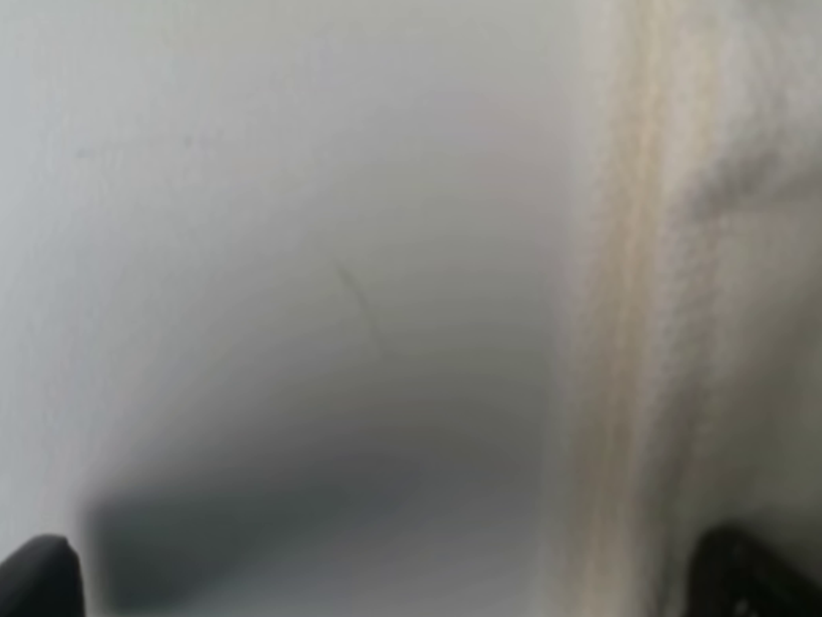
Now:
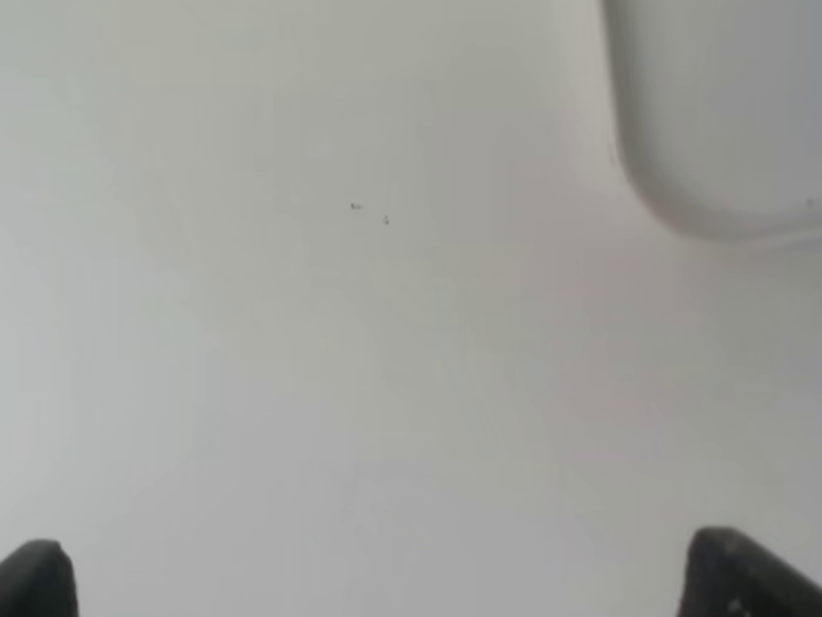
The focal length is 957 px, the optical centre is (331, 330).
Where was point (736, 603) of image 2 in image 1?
on the gripper
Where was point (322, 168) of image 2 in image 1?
out of view
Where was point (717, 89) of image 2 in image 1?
out of view
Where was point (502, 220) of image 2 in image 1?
out of view
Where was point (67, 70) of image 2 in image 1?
out of view
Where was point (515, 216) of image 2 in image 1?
out of view
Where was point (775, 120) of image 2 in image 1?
out of view
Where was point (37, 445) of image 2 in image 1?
out of view
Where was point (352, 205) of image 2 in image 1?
out of view
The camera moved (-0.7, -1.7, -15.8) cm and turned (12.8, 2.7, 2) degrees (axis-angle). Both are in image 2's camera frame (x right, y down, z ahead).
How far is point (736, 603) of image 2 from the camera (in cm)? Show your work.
Same point in image 1: it moves with the camera, so can't triangulate
Depth ~ 9.7 cm
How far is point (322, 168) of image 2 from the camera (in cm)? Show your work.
Same point in image 1: out of view, so can't triangulate
Depth ~ 25.7 cm
